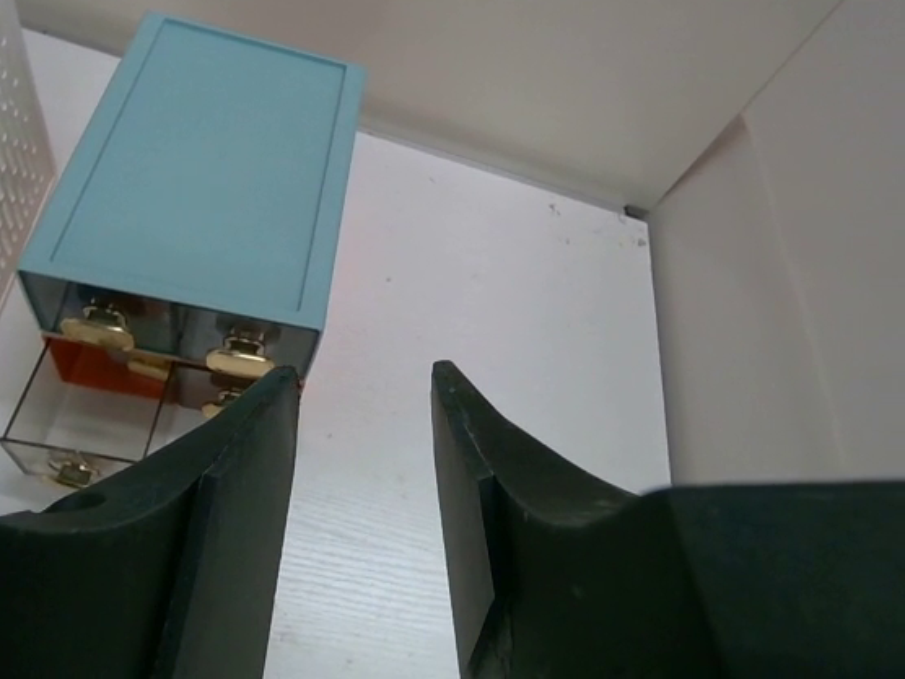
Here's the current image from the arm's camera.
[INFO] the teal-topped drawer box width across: 15.9 cm.
